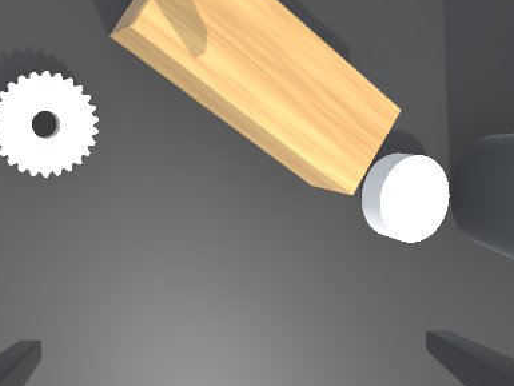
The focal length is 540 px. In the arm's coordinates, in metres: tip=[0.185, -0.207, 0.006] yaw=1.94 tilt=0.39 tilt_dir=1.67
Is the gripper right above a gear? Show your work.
Gear: at (66, 131)
Going straight down, the gripper lands at: (136, 254)
Error right in the picture ≈ -0.029 m
Error up in the picture ≈ 0.055 m
Picture right, in the arm's axes = (cos(yaw), sin(yaw)) = (cos(1.94), sin(1.94)) = (-0.361, 0.933)
Picture up, in the arm's axes = (-sin(yaw), cos(yaw)) = (-0.933, -0.361)
Move = error right · picture right + error up · picture up = -0.029 · (-0.361, 0.933) + 0.055 · (-0.933, -0.361) = (-0.041, -0.047) m
New position = tip + move = (0.185, -0.207) + (-0.041, -0.047) = (0.144, -0.254) m
Length of the move = √((-0.041)² + (-0.047)²) = 0.062 m
Lined up (within 0.02 m)? 0.062 ≥ 0.02, so no
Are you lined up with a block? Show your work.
Block: at (255, 64)
Going straight down, the gripper lands at: (136, 254)
Error right in the picture ≈ 0.041 m
Error up in the picture ≈ 0.078 m
Picture right, in the arm's axes = (cos(yaw), sin(yaw)) = (cos(1.94), sin(1.94)) = (-0.361, 0.933)
Picture up, in the arm's axes = (-sin(yaw), cos(yaw)) = (-0.933, -0.361)
Move = error right · picture right + error up · picture up = 0.041 · (-0.361, 0.933) + 0.078 · (-0.933, -0.361) = (-0.088, 0.010) m
New position = tip + move = (0.185, -0.207) + (-0.088, 0.010) = (0.097, -0.197) m
Length of the move = √((-0.088)² + 0.010²) = 0.089 m
Lined up (within 0.02 m)? 0.089 ≥ 0.02, so no
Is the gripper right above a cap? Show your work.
Cap: at (405, 197)
Going straight down, the gripper lands at: (136, 254)
Error right in the picture ≈ 0.134 m
Error up in the picture ≈ 0.016 m
Picture right, in the arm's axes = (cos(yaw), sin(yaw)) = (cos(1.94), sin(1.94)) = (-0.361, 0.933)
Picture up, in the arm's axes = (-sin(yaw), cos(yaw)) = (-0.933, -0.361)
Move = error right · picture right + error up · picture up = 0.134 · (-0.361, 0.933) + 0.016 · (-0.933, -0.361) = (-0.063, 0.119) m
New position = tip + move = (0.185, -0.207) + (-0.063, 0.119) = (0.122, -0.088) m
Length of the move = √((-0.063)² + 0.119²) = 0.135 m
Lined up (within 0.02 m)? 0.135 ≥ 0.02, so no
